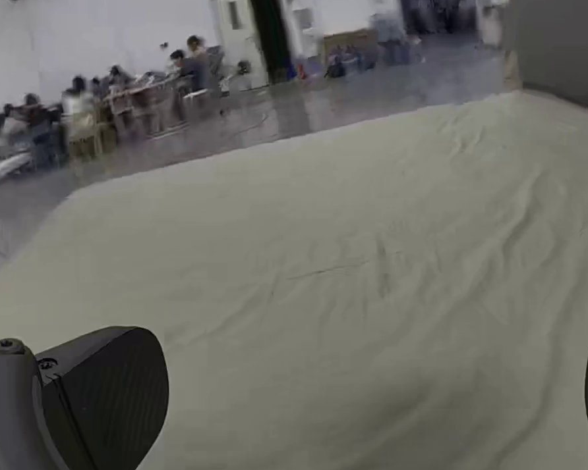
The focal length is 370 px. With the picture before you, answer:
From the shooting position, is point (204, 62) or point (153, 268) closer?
point (153, 268)

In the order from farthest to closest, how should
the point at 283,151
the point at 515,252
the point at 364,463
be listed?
the point at 283,151 > the point at 515,252 > the point at 364,463

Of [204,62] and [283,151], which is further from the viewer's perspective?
[204,62]

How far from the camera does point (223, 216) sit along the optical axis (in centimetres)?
90.9

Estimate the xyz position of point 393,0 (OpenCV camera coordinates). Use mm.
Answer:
(1753, -4390, 5893)

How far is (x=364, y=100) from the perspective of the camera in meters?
4.071

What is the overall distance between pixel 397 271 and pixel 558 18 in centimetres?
99.2

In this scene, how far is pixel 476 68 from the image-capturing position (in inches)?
171.70

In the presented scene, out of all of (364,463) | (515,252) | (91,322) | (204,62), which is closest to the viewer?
(364,463)

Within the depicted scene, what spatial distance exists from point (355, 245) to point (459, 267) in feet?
0.632

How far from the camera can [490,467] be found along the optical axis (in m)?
0.274

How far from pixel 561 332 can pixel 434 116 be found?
0.968 metres

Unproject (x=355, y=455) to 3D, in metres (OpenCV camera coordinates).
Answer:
(0.049, 0.224, 0.338)

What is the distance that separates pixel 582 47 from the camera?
0.754 meters

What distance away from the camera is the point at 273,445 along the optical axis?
0.374 meters

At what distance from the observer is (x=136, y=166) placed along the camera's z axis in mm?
3965

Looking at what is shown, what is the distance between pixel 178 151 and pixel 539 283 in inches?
160.09

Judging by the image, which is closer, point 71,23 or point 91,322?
point 91,322

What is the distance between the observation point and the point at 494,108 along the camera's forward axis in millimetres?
1070

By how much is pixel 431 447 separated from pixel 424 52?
7471mm

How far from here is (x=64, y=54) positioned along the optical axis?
6.731 meters

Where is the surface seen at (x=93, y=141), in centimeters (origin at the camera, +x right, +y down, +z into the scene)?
(-317.3, -127.8, 529.6)

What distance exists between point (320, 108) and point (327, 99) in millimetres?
567
